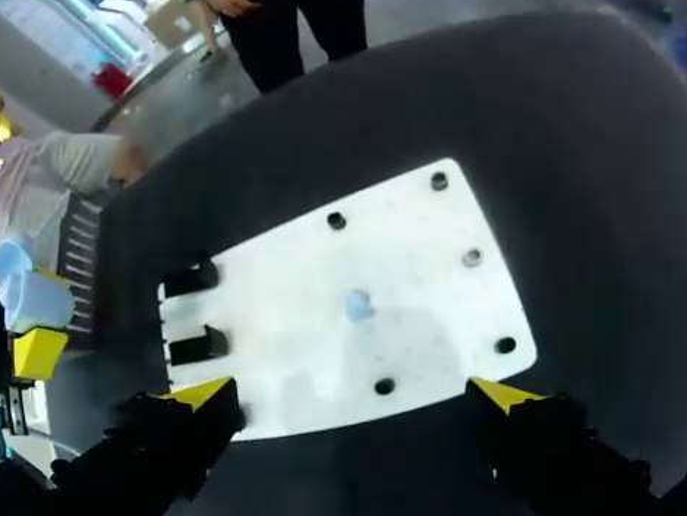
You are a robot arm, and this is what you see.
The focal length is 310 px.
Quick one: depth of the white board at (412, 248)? 20.9 cm.
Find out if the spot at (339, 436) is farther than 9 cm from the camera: Yes.
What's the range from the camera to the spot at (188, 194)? 31.2 cm.
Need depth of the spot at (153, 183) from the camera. 34.9 cm.
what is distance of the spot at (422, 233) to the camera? 20.9 cm.
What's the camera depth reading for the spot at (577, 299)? 16.4 cm.
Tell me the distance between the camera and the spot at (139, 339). 28.0 cm.
